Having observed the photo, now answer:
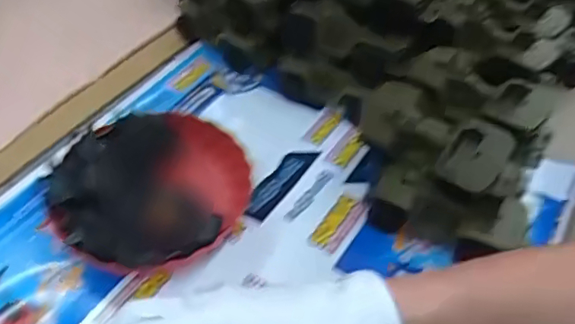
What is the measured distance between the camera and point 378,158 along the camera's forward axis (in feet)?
2.31

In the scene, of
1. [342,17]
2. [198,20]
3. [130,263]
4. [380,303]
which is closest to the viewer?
[380,303]

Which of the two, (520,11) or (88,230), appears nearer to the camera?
(88,230)

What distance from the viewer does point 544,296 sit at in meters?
0.31

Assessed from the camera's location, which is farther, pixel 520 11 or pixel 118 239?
pixel 520 11

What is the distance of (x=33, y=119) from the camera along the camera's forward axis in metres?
0.75

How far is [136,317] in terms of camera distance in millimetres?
266

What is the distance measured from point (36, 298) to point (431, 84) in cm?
51.2

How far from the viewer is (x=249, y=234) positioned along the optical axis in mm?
654

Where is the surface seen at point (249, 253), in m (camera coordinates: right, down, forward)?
(-0.046, 0.109, 0.638)

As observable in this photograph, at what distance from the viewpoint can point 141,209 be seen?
24.49 inches

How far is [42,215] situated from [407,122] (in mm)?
437

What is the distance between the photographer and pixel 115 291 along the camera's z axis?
0.60 m

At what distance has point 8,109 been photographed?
0.75 meters

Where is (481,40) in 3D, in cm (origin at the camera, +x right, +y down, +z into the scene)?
(25.8, -16.2, 71.8)

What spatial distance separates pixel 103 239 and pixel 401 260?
1.134ft

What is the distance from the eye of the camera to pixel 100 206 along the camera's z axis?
617mm

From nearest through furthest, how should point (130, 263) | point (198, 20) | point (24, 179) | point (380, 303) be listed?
point (380, 303) < point (130, 263) < point (24, 179) < point (198, 20)

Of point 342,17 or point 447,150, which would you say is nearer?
point 447,150

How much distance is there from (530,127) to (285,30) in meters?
0.36

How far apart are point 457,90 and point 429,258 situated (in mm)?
207

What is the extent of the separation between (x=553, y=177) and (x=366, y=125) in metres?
0.28

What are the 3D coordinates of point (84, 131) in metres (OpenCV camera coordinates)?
(-0.256, -0.039, 0.677)
